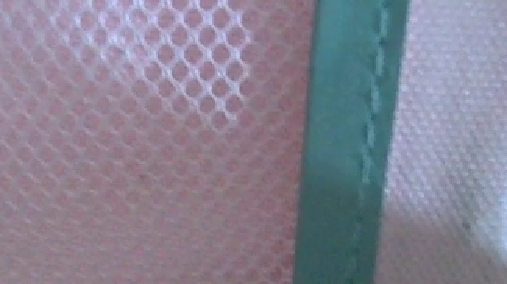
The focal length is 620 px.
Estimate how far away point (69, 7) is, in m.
0.069
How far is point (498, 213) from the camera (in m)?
0.078
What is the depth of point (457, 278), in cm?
8.0
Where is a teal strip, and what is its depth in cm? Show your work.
Location: (337, 248)
Opposite edges: (307, 106), (393, 114)
Span in pixels = sqrt((393 - 307)^2 + (114 - 106)^2) = 86 px
Actual span ≈ 1.0 cm
Depth = focal length * actual span / span in pixels = 620 * 1.0 / 86 = 7.2 cm
